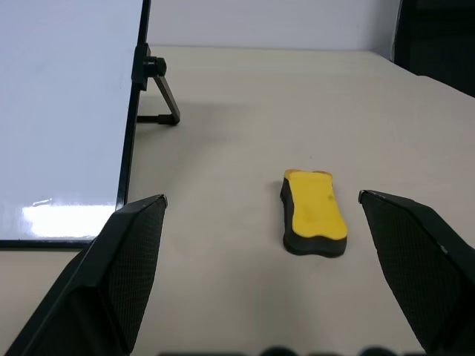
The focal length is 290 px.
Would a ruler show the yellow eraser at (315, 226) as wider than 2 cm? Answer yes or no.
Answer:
yes
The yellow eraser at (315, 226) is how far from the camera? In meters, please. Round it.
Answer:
It's roughly 0.19 m from the lens.
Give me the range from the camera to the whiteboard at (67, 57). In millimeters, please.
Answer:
About 214 mm.
